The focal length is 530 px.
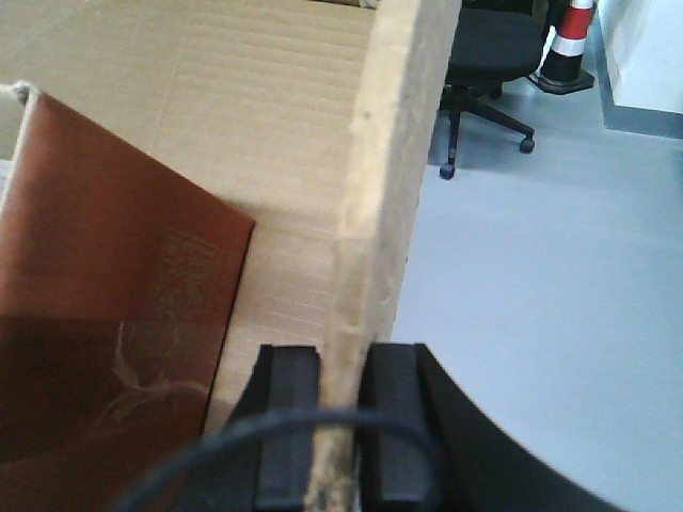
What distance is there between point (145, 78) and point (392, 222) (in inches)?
10.08

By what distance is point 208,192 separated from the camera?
0.27m

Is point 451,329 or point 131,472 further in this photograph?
point 451,329

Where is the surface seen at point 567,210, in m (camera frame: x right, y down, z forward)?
(0.582, -0.074, 1.371)

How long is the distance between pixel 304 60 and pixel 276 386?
0.25 metres

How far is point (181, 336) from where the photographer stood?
255mm

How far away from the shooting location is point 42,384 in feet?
0.61

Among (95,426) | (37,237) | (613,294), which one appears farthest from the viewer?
(613,294)

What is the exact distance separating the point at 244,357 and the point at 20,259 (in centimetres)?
14.0

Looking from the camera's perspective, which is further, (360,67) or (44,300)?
(360,67)

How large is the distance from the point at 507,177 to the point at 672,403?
25.85 inches

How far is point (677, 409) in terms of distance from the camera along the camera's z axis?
109.2cm

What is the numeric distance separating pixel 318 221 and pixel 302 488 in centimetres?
21.5

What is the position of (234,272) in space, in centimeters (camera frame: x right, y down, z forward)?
(-5.6, 1.8, 27.6)

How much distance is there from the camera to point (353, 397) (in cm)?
9.5

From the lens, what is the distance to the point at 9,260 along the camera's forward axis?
15.2 cm

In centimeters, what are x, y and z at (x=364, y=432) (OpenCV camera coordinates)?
(0.4, 3.2, 8.9)

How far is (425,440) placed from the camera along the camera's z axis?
0.09 metres

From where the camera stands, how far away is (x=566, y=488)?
6.7cm

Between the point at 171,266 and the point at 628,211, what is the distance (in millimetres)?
1380

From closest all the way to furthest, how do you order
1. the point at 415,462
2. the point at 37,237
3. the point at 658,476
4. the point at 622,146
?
the point at 415,462, the point at 37,237, the point at 658,476, the point at 622,146

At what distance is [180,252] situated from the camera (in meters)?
0.25
